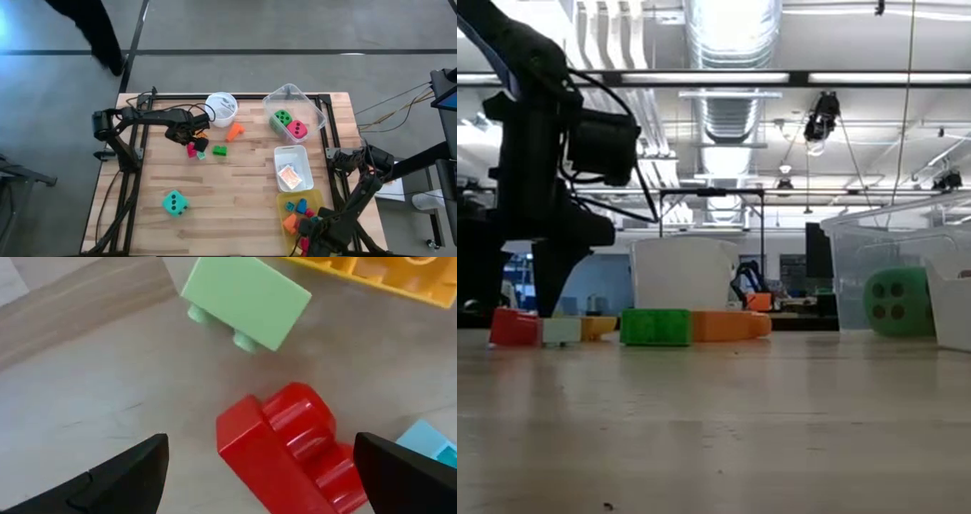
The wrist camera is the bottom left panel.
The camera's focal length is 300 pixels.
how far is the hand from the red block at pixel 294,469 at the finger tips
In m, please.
0.014 m from the fingertips.
